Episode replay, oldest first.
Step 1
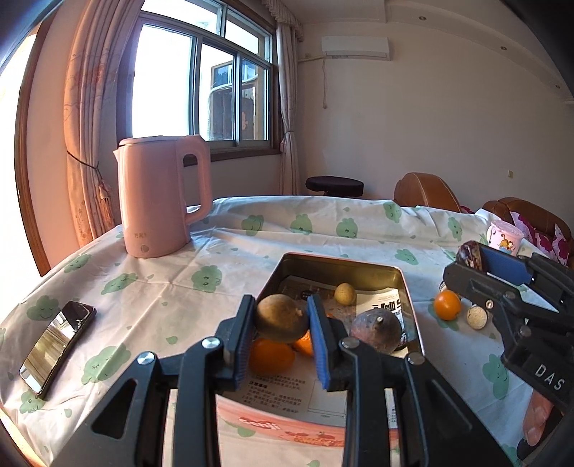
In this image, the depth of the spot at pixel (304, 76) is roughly 2.04m.
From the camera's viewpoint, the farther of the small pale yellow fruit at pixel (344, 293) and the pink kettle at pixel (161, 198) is the pink kettle.
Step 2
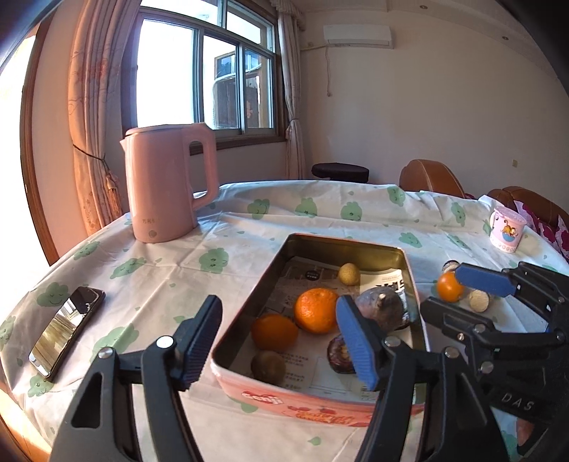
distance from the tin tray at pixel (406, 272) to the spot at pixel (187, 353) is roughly 0.22m
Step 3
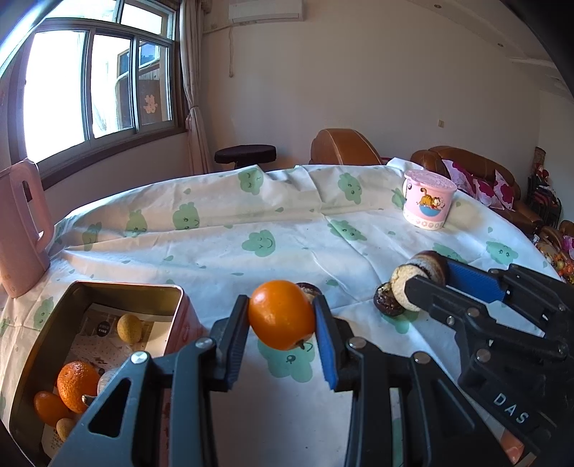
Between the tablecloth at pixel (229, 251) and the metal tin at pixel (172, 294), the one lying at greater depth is the tablecloth.
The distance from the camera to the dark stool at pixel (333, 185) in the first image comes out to 1.97m.
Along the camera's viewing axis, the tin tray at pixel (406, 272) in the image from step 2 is 0.21m out.
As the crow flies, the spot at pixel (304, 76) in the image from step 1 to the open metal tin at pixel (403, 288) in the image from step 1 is 2.77m.
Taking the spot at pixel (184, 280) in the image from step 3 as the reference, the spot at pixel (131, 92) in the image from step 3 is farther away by 0.86m.
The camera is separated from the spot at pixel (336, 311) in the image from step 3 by 0.19m.
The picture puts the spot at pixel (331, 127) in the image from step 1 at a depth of 2.22m.
